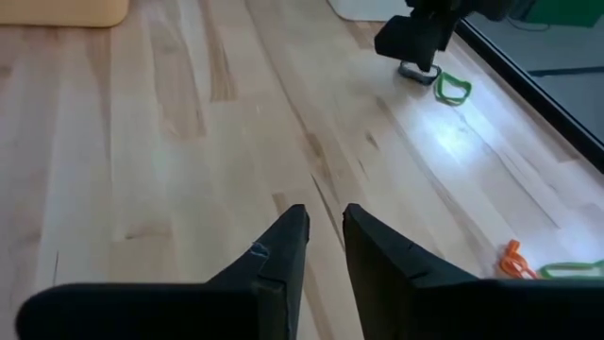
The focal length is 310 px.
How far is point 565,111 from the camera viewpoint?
40.6cm

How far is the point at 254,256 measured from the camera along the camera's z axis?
2.67 inches

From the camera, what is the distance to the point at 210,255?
238 mm

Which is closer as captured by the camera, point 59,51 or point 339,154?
point 339,154

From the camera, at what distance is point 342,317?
227mm

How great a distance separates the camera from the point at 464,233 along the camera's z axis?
28.9cm

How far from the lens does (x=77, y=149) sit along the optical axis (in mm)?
273

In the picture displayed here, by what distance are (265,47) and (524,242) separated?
1.220 feet

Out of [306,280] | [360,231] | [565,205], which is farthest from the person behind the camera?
[565,205]

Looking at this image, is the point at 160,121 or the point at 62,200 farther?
the point at 160,121

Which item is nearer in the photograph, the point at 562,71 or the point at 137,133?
the point at 137,133

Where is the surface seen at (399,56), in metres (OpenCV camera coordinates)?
(0.106, -0.119, 0.323)

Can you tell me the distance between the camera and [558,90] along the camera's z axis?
6.948 ft

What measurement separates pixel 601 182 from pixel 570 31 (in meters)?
3.408

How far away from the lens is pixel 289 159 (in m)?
0.307

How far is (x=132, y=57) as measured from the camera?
0.358m

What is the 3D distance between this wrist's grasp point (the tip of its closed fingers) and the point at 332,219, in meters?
0.169

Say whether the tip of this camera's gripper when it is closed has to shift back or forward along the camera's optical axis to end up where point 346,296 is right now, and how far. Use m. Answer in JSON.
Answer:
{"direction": "forward", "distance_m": 0.128}

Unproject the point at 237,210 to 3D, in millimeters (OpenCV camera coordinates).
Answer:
(-54, 36, 264)

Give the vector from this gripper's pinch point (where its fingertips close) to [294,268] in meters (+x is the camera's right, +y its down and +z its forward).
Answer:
(-0.012, 0.004, -0.040)

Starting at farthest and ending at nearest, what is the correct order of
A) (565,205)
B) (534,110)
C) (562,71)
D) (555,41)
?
(555,41) → (562,71) → (534,110) → (565,205)

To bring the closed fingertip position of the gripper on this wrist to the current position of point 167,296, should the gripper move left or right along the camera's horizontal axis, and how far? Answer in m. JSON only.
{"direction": "left", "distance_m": 0.025}

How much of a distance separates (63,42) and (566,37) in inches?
143.10

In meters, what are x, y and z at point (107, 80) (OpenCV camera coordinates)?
(-0.208, -0.095, 0.329)

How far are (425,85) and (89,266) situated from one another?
0.426m

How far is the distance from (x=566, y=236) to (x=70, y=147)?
485 mm

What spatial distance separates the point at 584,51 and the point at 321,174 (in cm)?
339.7
